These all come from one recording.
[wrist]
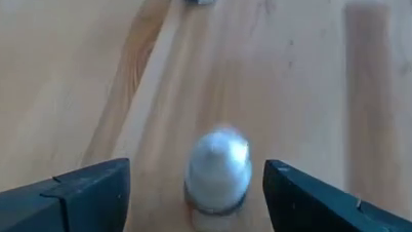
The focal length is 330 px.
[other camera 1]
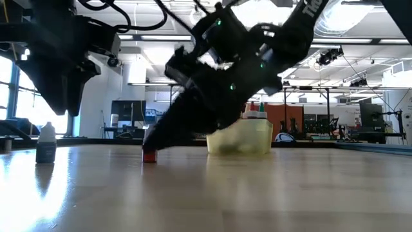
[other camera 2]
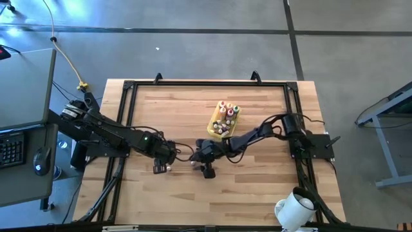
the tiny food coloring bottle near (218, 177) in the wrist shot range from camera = 8.9 centimeters.
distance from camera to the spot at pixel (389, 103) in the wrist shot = 14.8 centimeters.
